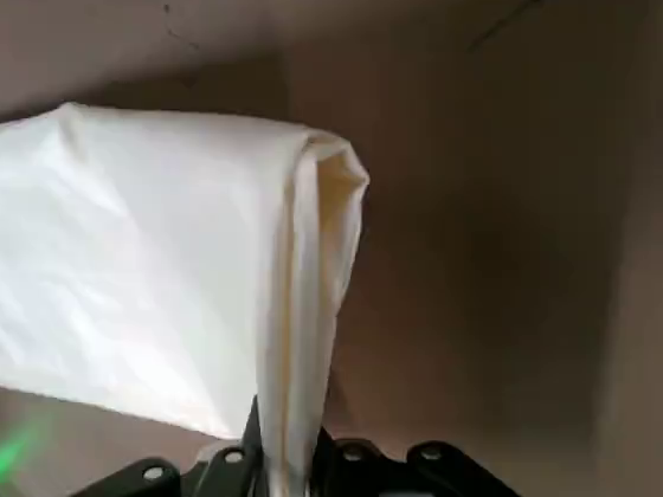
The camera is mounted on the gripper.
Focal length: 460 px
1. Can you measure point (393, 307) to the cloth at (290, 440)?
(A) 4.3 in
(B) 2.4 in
A
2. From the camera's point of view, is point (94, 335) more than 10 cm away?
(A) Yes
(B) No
A
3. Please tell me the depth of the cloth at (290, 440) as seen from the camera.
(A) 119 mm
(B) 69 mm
A
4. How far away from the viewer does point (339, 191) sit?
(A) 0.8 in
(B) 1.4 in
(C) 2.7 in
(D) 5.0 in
D
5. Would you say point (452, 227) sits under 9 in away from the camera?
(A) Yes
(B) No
A
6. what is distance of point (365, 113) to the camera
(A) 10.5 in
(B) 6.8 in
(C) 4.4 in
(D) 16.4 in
B
